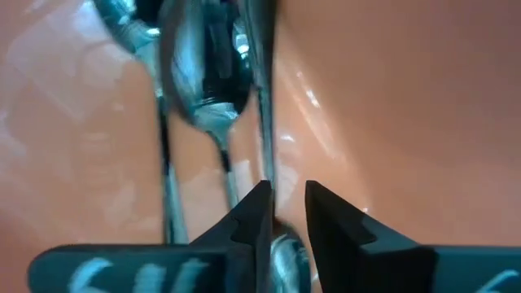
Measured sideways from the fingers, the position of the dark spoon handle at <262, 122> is 1.1 centimetres to the left.
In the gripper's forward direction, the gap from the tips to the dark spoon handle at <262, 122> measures 4.6 centimetres.
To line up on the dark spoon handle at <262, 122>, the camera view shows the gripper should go up.
